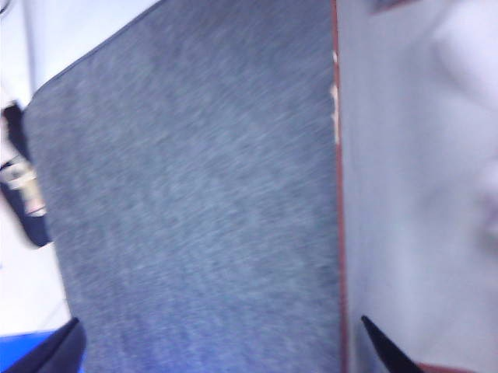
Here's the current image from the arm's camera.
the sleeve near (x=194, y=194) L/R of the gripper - left
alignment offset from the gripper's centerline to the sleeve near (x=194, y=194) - left 2.7 cm, down 2.9 cm
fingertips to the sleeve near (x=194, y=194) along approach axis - 10.8 cm
